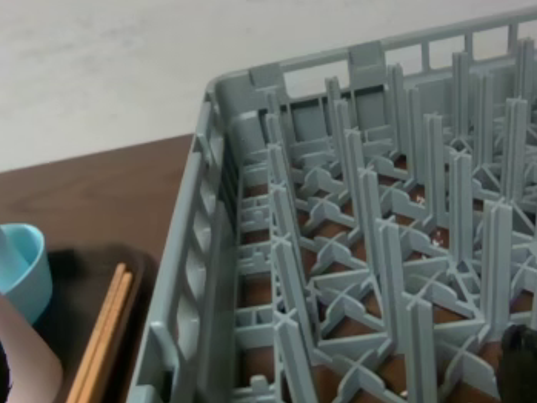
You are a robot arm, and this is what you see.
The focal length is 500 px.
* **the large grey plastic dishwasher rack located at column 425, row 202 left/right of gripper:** right
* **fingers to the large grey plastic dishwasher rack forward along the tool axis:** 270 millimeters
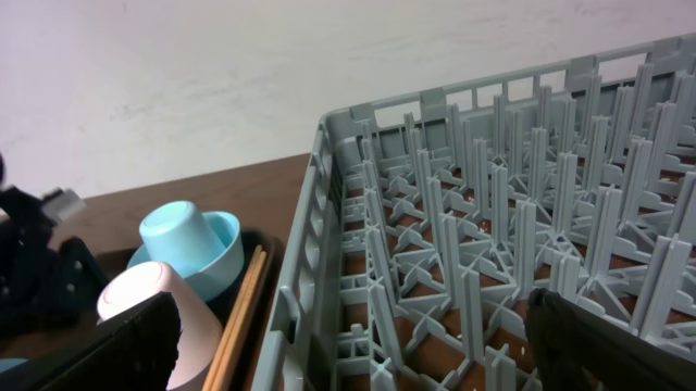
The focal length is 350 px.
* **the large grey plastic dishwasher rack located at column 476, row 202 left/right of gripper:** right
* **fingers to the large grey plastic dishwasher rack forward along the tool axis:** 269 millimeters
